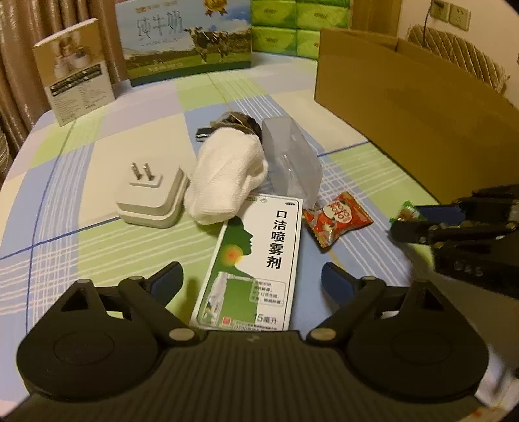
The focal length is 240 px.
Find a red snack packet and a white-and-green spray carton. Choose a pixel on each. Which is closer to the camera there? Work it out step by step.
Red snack packet: at (336, 218), depth ≈ 19.0 cm
White-and-green spray carton: at (257, 259), depth ≈ 15.3 cm
Depths: 15.3 < 19.0
Answer: white-and-green spray carton
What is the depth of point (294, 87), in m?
0.401
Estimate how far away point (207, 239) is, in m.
0.199
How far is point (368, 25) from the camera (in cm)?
60.9
